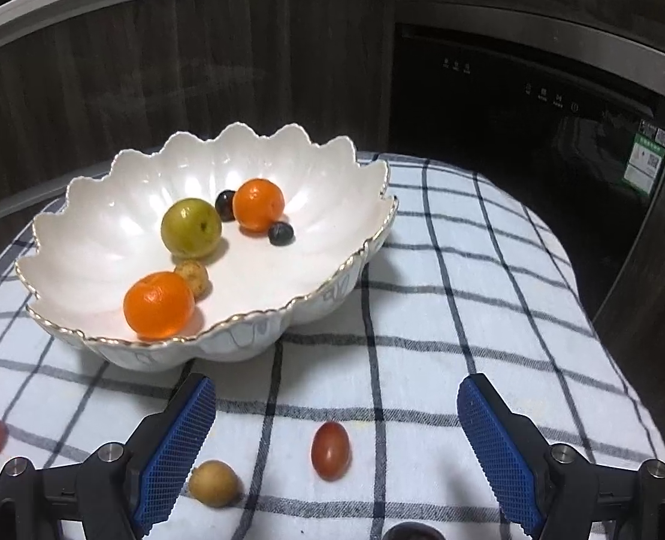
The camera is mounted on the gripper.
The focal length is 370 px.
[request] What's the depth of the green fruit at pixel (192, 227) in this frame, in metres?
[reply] 0.260 m
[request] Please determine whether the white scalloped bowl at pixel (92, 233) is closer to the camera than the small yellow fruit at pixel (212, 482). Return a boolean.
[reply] false
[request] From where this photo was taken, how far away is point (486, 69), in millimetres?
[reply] 496 mm
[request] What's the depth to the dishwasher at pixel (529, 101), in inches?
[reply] 17.6 in
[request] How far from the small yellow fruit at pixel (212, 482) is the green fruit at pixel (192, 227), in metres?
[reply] 0.182 m
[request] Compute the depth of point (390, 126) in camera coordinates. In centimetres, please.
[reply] 80.6 cm
